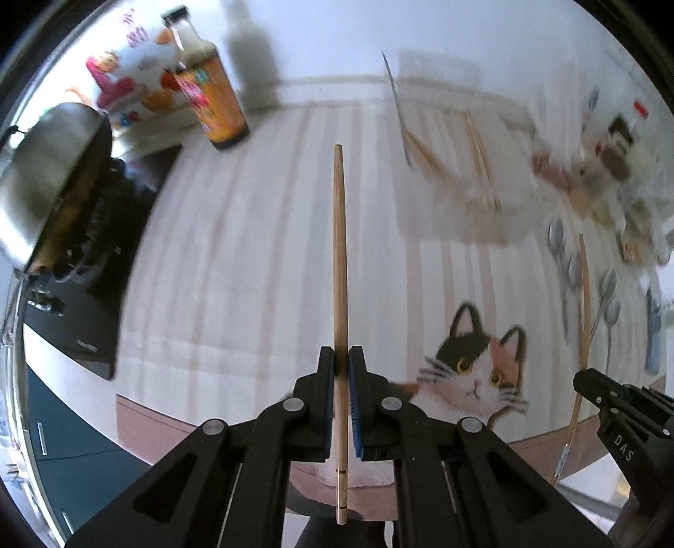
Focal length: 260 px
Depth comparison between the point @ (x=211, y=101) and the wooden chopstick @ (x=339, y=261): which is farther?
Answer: The point @ (x=211, y=101), by depth.
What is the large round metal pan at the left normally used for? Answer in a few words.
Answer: cooking food
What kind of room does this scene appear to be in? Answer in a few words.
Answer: a kitchen
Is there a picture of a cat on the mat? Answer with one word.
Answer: Yes
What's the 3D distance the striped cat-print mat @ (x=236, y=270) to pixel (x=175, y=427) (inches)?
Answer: Around 7.7in, point to point.
